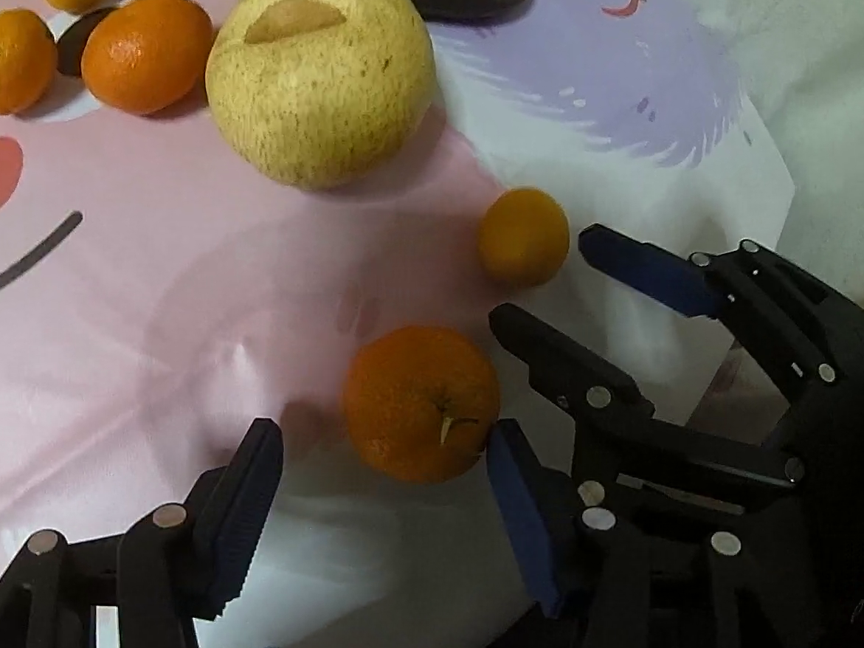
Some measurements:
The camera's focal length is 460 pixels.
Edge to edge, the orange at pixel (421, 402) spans four centimetres.
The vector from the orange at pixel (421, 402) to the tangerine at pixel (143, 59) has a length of thirteen centimetres.
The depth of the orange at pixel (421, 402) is eleven centimetres.
